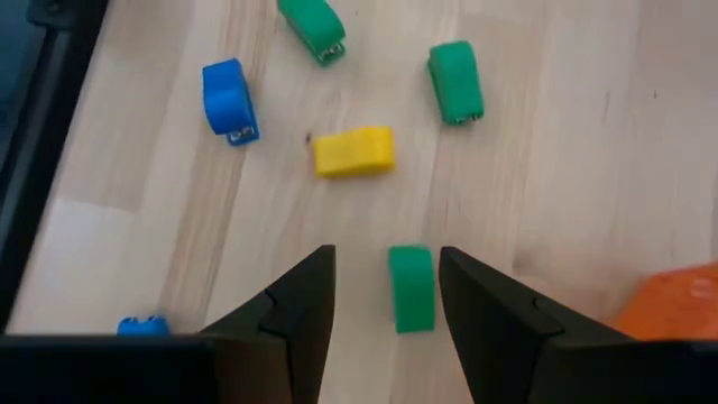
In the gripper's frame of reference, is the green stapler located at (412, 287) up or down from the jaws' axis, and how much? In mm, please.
You'd move 32 mm down.
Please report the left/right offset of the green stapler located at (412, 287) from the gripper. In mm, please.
Maybe 13 mm to the right.
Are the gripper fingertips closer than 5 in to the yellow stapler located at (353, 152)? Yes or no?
Yes.
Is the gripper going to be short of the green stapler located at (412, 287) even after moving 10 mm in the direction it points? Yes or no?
Yes.
